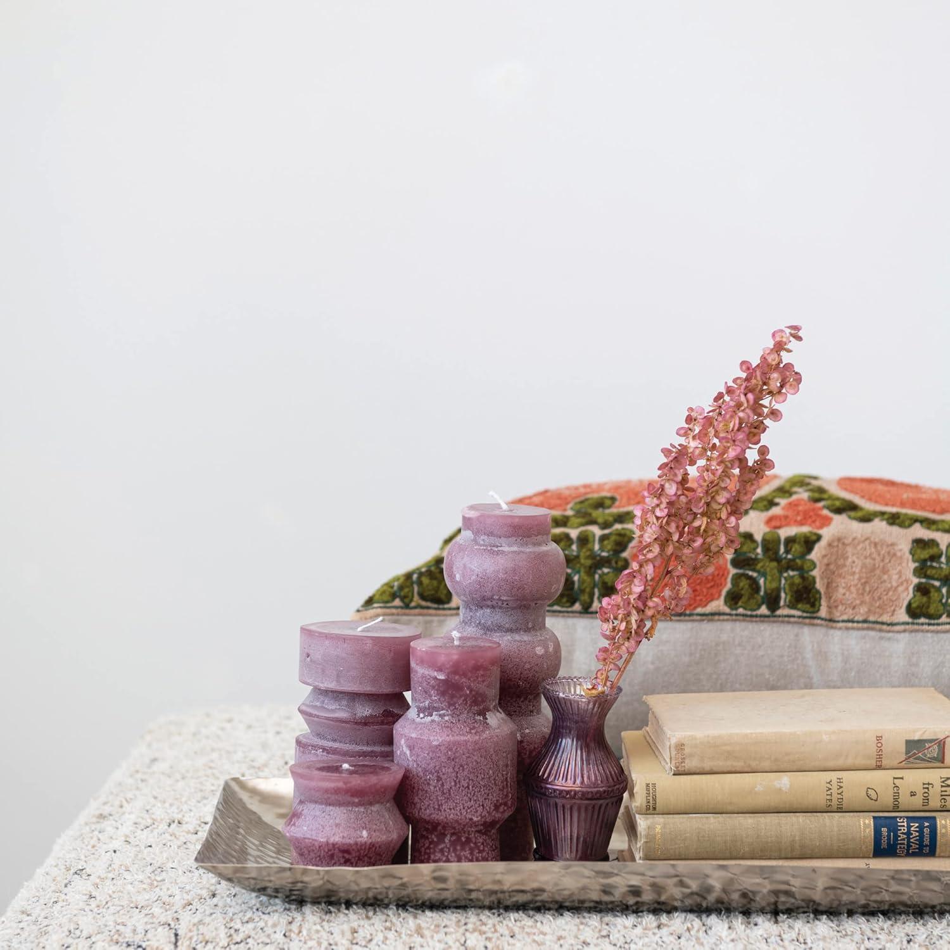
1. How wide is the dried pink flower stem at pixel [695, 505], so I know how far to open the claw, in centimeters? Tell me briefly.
About 5.5 centimetres.
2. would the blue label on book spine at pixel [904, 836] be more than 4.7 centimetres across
No
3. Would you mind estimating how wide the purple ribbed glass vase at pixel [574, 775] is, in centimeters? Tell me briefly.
Something like 5.7 centimetres.
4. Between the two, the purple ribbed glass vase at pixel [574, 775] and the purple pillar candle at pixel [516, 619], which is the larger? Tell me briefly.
The bigger one is the purple pillar candle.
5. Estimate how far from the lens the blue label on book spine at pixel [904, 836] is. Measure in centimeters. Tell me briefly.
Around 91.0 centimetres.
